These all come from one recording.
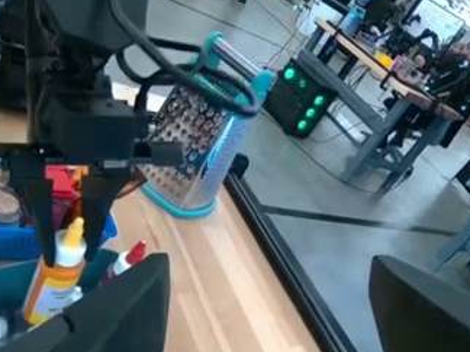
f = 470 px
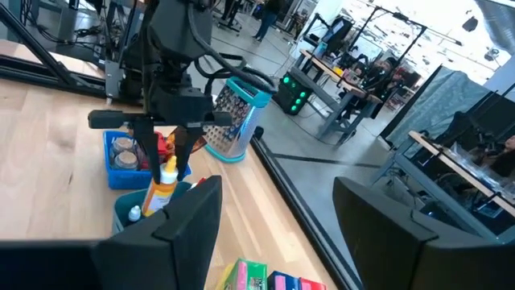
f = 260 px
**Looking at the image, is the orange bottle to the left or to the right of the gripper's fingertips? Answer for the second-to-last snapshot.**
Left

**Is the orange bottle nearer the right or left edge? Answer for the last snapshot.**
Left

